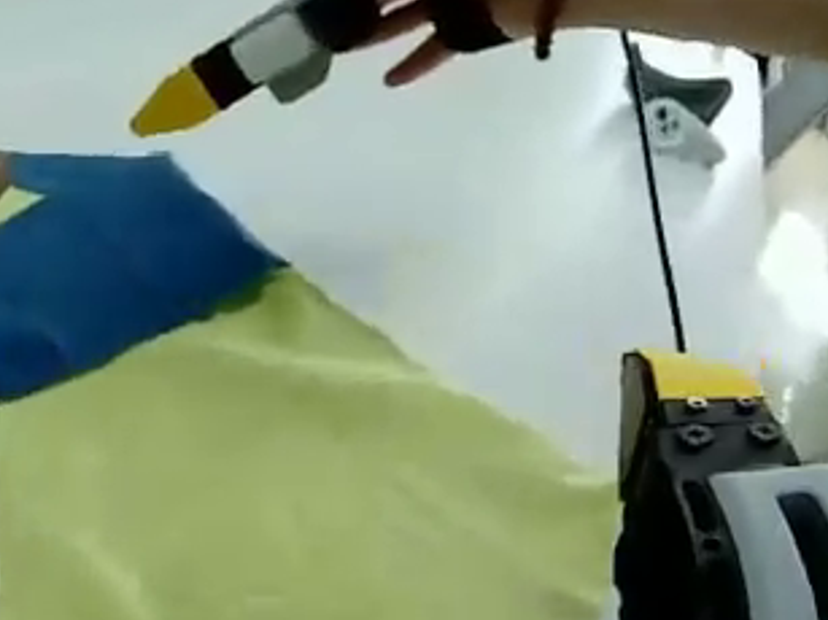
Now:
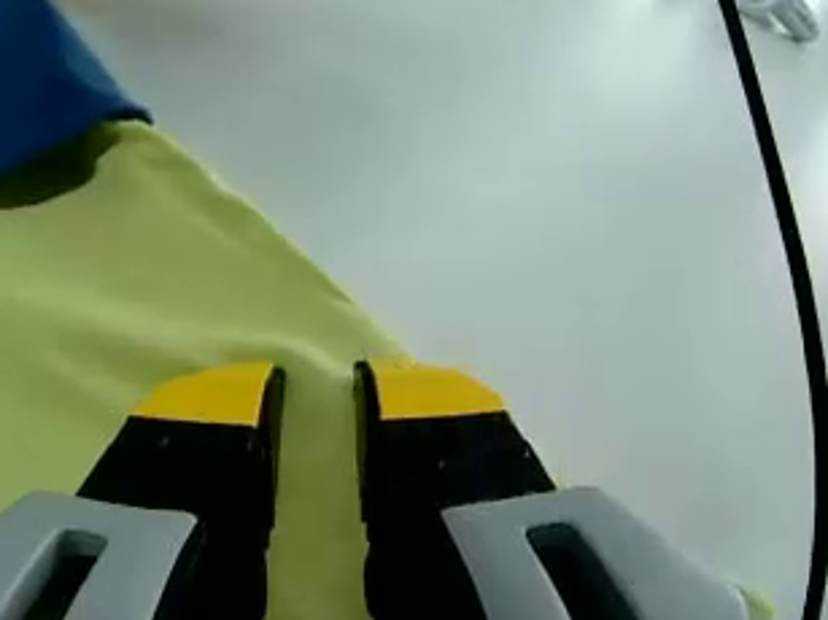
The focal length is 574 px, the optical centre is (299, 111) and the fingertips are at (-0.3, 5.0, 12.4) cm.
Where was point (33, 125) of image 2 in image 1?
[230, 270]
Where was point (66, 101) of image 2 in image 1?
[244, 256]
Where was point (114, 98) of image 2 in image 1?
[270, 254]
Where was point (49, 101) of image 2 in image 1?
[234, 255]
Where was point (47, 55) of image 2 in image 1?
[223, 230]
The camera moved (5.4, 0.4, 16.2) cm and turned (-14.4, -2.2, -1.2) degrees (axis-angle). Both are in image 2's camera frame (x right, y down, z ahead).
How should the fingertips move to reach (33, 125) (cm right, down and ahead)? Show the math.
Same point in image 1: (230, 270)
Lens distortion: too large to triangulate
Estimated depth: about 15.5 cm
Right of the camera: about -7.8 cm
Down from the camera: about 0.4 cm
From the fingertips = (right, down, depth) - fingertips = (-7.8, 0.4, 15.5) - (-0.3, 5.0, 12.4) = (-7.5, -4.6, 3.1) cm
Would closing now pinch that exact spot? no
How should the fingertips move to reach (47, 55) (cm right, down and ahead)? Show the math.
Same point in image 1: (223, 230)
Lens distortion: too large to triangulate
Estimated depth: about 17.9 cm
Right of the camera: about -8.5 cm
Down from the camera: about -1.9 cm
From the fingertips = (right, down, depth) - fingertips = (-8.5, -1.9, 17.9) - (-0.3, 5.0, 12.4) = (-8.2, -6.9, 5.5) cm
Would closing now pinch that exact spot? no
